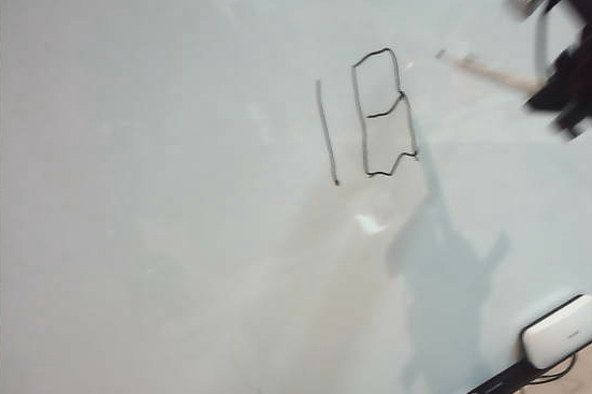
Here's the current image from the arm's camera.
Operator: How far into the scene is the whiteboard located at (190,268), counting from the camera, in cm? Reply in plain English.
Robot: The whiteboard located at (190,268) appears at a camera distance of 49.0 centimeters.
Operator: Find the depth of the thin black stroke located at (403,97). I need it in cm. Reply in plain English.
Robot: The thin black stroke located at (403,97) appears at a camera distance of 54.0 centimeters.
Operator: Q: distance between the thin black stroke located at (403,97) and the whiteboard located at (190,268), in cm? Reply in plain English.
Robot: Straight-line distance, the thin black stroke located at (403,97) to the whiteboard located at (190,268): 29.3 centimeters.
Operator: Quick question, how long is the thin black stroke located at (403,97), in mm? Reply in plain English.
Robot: Along its longest axis, the thin black stroke located at (403,97) measures 132 millimeters.
